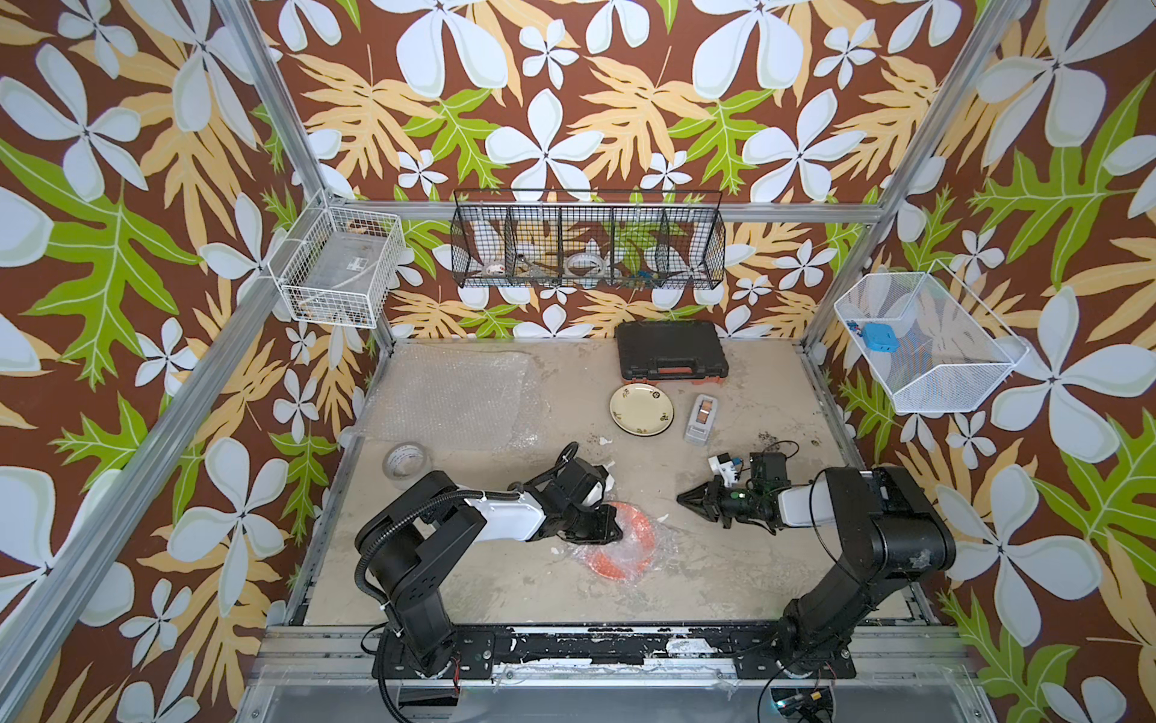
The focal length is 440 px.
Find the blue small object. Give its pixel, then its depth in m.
(879, 337), 0.868 m
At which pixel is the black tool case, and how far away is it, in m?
(648, 350), 1.178 m
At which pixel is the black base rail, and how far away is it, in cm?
(757, 652), 75.5 cm
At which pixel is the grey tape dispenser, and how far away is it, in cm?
(698, 430), 101.5 cm
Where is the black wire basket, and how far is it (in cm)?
(515, 238), 100.0 cm
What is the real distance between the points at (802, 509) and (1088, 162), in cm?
58.8
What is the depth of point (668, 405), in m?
1.07
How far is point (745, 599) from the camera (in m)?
0.82
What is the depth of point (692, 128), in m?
0.83
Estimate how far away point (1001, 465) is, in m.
0.69
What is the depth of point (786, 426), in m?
1.06
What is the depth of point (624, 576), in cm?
81.7
